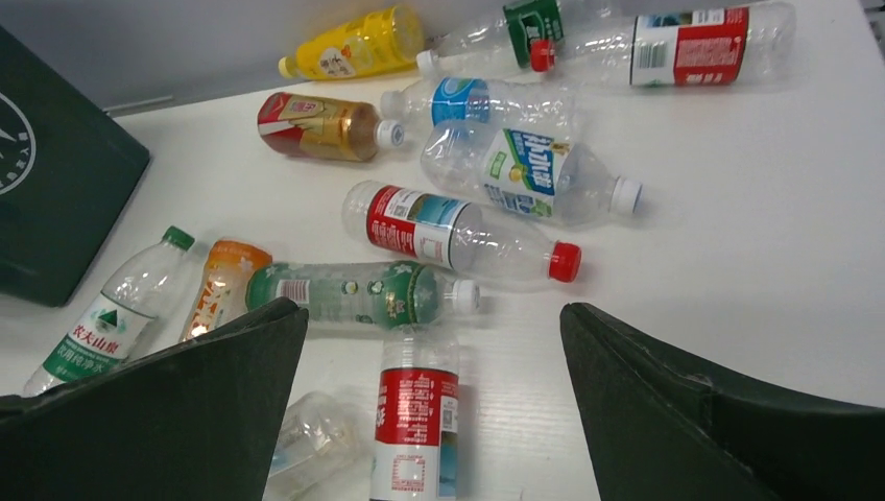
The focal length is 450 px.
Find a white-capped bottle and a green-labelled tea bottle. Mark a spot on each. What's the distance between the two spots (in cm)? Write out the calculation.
White-capped bottle: at (529, 172), depth ≈ 37.9 cm
Green-labelled tea bottle: at (385, 294), depth ≈ 37.1 cm
Offset across the image ≈ 15.8 cm
Depth offset = 37.9 − 37.1 = 0.8 cm
Total distance = √(offset across the image² + depth offset²) = √(15.8² + 0.8²) = 15.8 cm
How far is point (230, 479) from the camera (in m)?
0.096
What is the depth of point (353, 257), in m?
0.478
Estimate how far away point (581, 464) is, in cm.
32.6
